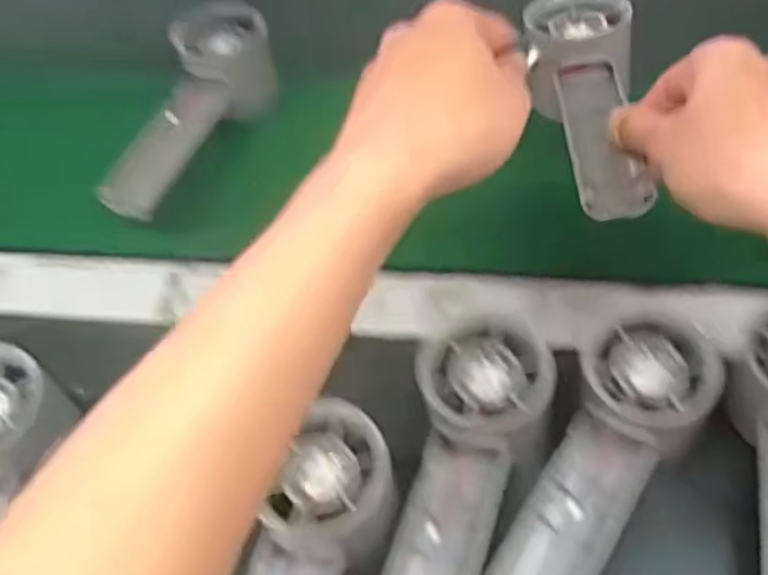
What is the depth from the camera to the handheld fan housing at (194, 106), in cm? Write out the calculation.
Edges: (245, 1), (146, 221)
True size across the view ~ 15.1 cm
Size in the image = sqrt((245 - 146)**2 + (221 - 1)**2) = 241 px
Focal length ~ 800 px
Distance = focal length * true size / size in the image = 800 * 15.1 / 241 = 50.1 cm
